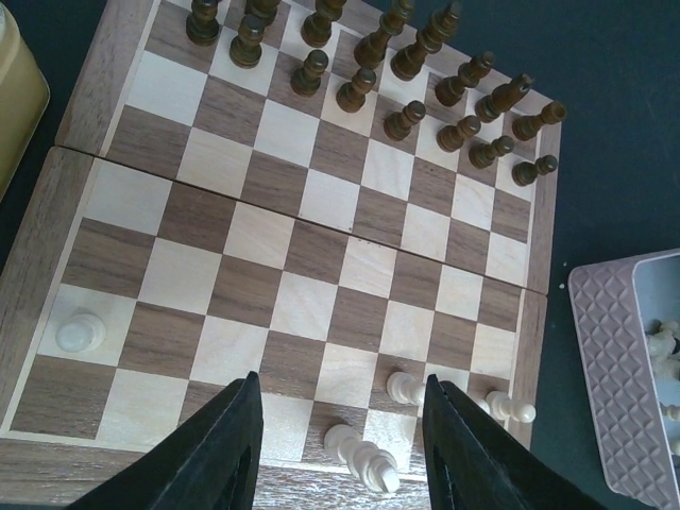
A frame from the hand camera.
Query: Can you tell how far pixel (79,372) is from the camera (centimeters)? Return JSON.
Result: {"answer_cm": 17.3}
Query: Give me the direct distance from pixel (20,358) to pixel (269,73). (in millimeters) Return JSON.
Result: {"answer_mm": 175}
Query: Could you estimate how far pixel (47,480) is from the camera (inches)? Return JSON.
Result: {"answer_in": 6.5}
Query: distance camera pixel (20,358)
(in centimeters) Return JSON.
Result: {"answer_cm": 16.6}
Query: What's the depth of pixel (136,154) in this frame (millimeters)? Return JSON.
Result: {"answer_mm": 191}
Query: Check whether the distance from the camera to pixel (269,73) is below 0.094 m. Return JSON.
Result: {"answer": false}
